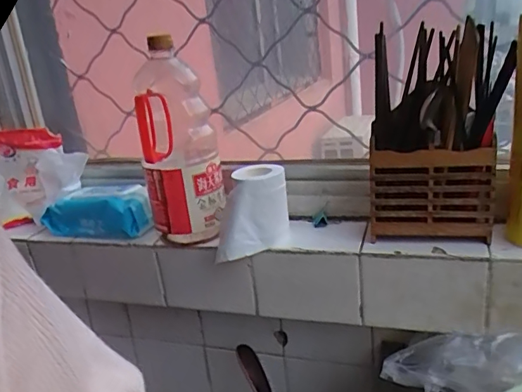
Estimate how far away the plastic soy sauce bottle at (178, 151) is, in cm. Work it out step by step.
Opposite edges: (162, 34), (192, 243)
Actual span ≈ 30.6 cm
Span in pixels = √((192 - 162)² + (243 - 34)²) = 211 px
Focal length ≈ 490 px
Depth = focal length × actual span / span in pixels = 490 × 30.6 / 211 = 71.1 cm
